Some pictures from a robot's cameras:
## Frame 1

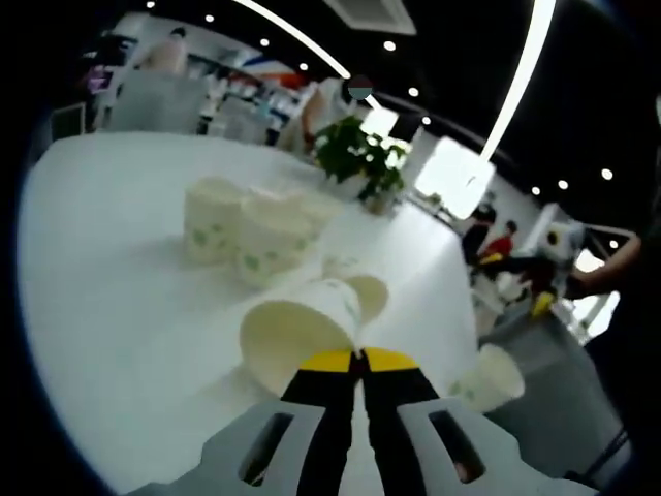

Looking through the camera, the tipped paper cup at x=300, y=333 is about 10.9 cm away.
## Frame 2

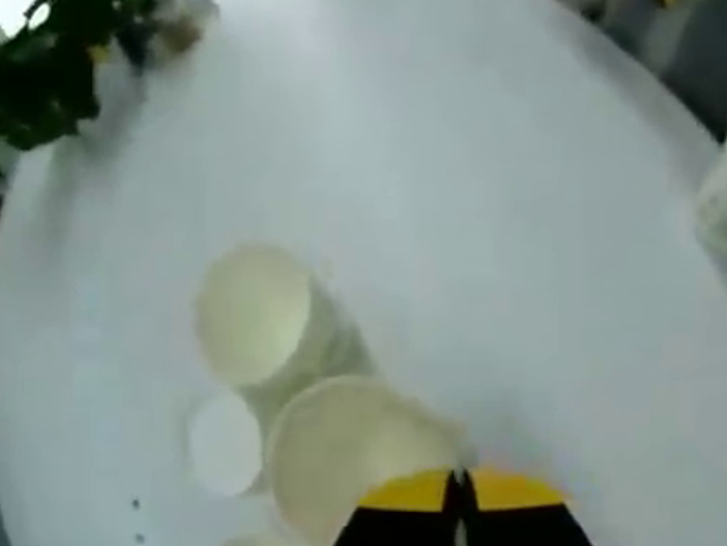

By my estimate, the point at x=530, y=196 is 24.0 cm from the camera.
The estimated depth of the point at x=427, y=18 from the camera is 34.2 cm.
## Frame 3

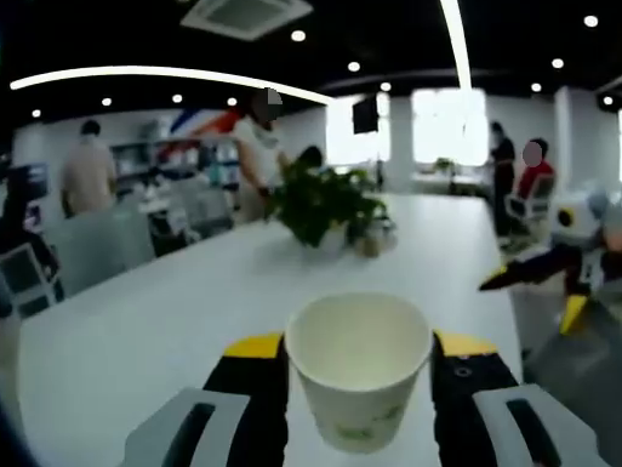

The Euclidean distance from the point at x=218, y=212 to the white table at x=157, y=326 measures 215.6 cm.
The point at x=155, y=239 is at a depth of 250.3 cm.
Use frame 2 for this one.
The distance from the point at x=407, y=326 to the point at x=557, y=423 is 10.9 cm.
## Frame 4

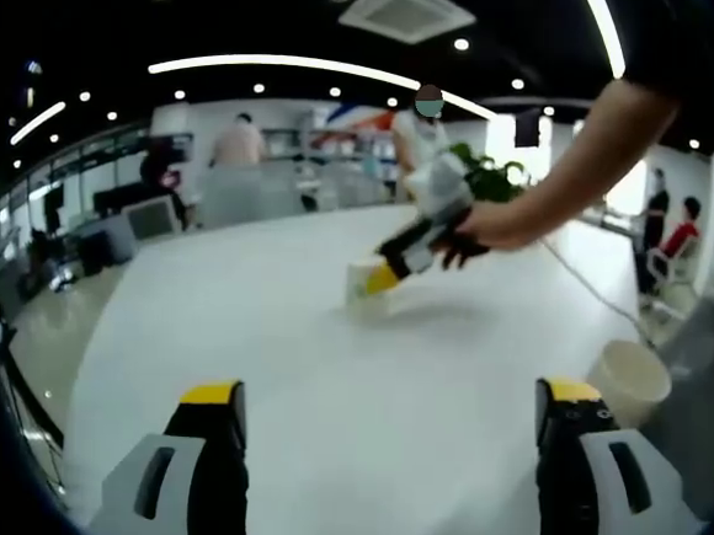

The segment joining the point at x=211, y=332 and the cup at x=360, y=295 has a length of 22.5 cm.
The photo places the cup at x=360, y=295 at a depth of 35.2 cm.
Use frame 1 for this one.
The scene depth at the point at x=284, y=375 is 11.1 cm.
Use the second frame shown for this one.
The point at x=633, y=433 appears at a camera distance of 17.0 cm.
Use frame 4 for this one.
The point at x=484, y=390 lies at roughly 23.0 cm from the camera.
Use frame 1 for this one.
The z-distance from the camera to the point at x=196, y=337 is 14.5 cm.
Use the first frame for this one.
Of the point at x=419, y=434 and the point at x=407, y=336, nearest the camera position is the point at x=419, y=434.
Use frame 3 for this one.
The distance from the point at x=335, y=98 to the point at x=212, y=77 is 300.6 cm.
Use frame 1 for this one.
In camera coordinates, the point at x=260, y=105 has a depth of 292.6 cm.
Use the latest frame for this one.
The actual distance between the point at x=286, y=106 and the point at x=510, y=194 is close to 495.3 cm.
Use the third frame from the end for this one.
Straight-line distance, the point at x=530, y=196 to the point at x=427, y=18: 24.7 cm.
